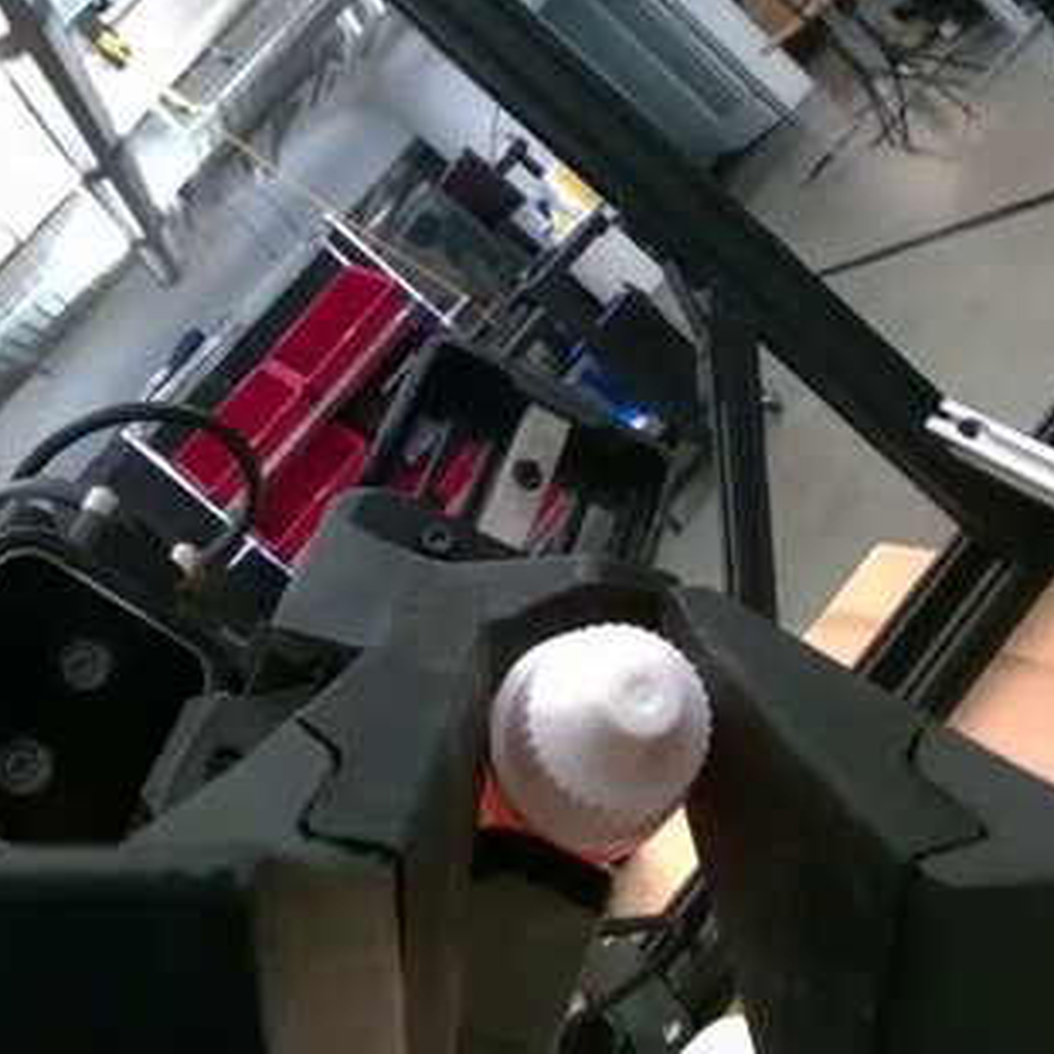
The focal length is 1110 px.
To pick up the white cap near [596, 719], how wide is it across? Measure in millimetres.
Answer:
roughly 16 millimetres
